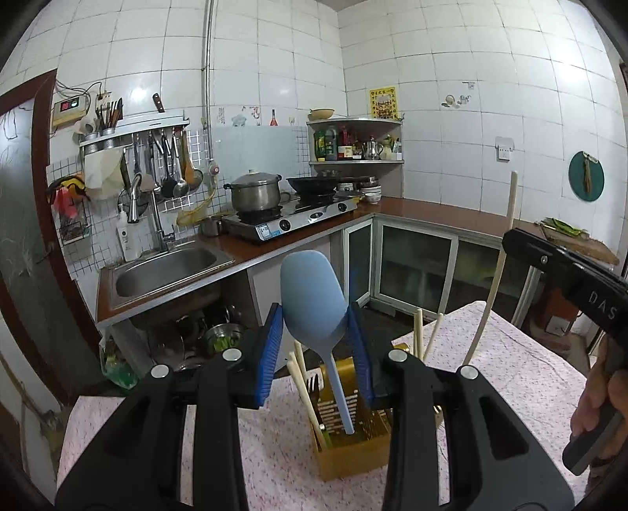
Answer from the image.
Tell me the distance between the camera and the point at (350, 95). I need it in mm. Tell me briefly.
About 1856 mm from the camera.
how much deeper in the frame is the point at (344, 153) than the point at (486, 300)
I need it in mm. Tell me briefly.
Roughly 547 mm.
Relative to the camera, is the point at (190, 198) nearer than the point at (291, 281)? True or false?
False
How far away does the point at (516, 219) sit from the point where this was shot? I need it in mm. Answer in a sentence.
It's roughly 1233 mm from the lens.
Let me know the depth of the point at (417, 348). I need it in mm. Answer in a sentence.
The point at (417, 348) sits about 251 mm away.
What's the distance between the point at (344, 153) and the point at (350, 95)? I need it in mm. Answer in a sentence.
It's about 718 mm.
